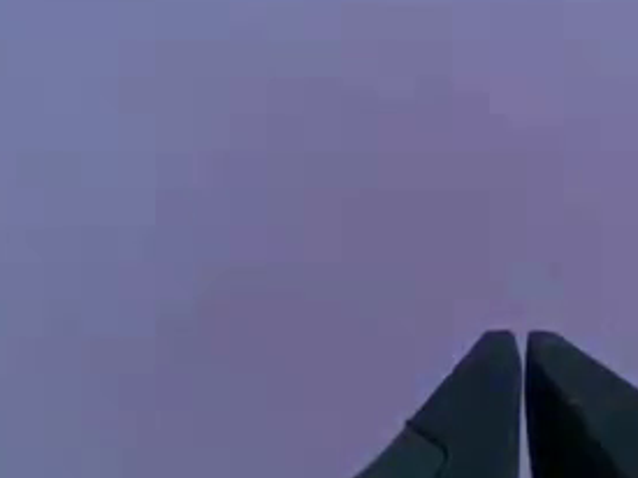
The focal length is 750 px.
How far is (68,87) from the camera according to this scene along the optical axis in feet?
0.486

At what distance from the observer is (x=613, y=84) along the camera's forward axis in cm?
14.2

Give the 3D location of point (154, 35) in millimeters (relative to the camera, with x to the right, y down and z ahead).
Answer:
(-30, -38, 147)

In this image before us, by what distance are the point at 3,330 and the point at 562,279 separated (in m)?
0.106

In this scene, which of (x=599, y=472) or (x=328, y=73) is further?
(x=328, y=73)

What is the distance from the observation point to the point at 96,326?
0.148m

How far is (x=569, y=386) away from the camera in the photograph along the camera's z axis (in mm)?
80

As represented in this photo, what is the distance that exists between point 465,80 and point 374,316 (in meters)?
0.049

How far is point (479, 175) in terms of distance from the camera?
14.5 centimetres

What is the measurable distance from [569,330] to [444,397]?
0.076 meters

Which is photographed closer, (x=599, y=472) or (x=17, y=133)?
(x=599, y=472)

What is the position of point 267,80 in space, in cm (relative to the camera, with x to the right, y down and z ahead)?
(-0.9, -3.0, 14.6)

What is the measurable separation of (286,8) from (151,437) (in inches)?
3.30

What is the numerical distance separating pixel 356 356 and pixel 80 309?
5.1 centimetres

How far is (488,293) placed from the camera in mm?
146

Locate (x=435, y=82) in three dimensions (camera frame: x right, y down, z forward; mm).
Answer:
(23, -30, 144)

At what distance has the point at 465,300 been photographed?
14.6 cm

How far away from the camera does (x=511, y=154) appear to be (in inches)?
5.67

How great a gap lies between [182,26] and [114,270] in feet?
0.154

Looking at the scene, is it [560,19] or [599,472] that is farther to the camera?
[560,19]

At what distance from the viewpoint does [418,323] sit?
0.146 meters
